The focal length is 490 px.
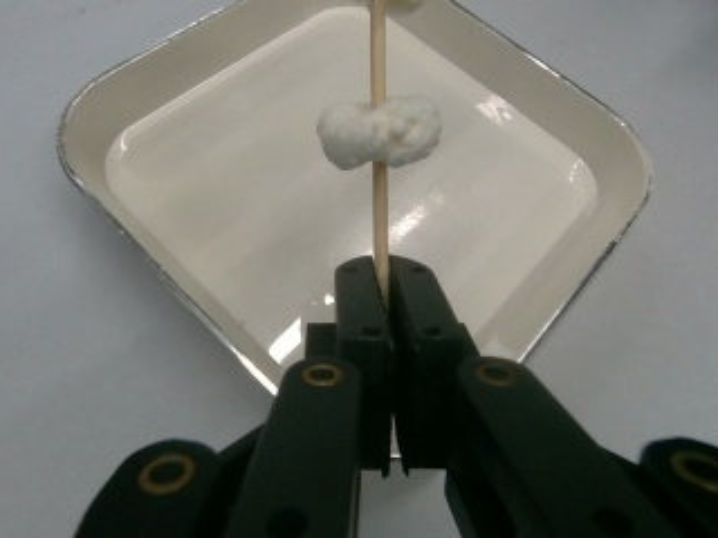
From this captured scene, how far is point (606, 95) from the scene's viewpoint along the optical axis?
209mm

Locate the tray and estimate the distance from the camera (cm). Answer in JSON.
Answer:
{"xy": [191, 93], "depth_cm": 17.1}

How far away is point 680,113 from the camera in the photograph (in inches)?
8.32

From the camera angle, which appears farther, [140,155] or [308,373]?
[140,155]

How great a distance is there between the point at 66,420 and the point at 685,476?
0.13m

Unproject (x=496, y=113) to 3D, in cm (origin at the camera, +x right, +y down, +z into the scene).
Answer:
(5.2, -6.0, 19.0)

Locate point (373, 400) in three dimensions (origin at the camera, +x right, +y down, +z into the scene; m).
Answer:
(0.002, 0.021, 0.077)

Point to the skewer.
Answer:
(382,209)

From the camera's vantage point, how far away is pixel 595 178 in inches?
7.19

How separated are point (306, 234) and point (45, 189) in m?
0.08

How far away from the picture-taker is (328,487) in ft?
0.16

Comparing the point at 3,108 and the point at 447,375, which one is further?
the point at 3,108

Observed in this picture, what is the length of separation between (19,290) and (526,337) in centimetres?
14.6

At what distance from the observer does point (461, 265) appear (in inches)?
6.26

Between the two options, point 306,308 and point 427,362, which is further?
point 306,308

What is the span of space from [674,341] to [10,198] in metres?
0.22

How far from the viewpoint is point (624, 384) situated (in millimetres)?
153

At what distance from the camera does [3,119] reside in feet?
0.51

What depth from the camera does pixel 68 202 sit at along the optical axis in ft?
0.48
